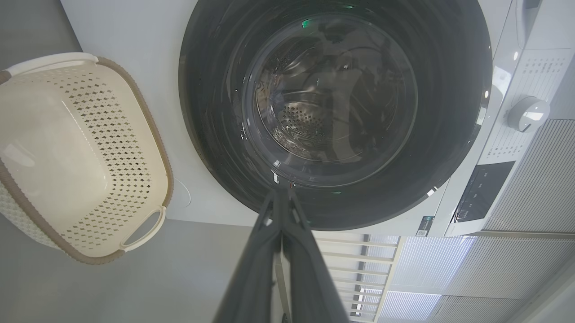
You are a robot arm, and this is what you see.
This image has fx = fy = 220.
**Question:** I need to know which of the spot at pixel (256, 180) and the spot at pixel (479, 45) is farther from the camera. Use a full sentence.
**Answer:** Of the two, the spot at pixel (256, 180) and the spot at pixel (479, 45), the farther is the spot at pixel (256, 180).

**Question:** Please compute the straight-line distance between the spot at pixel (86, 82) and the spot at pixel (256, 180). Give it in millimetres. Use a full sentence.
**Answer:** distance from the spot at pixel (86, 82) to the spot at pixel (256, 180) is roughly 314 mm

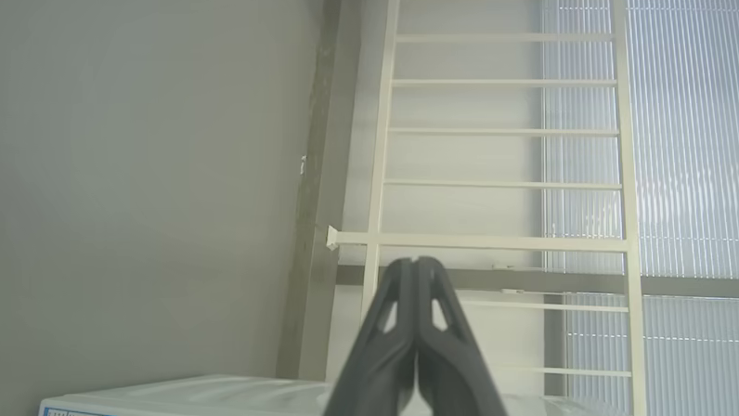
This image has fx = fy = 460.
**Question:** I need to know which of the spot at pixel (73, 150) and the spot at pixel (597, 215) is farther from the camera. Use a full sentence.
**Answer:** Of the two, the spot at pixel (73, 150) and the spot at pixel (597, 215), the farther is the spot at pixel (597, 215).

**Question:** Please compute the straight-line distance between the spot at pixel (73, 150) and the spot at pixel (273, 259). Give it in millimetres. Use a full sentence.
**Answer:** distance from the spot at pixel (73, 150) to the spot at pixel (273, 259) is roughly 529 mm

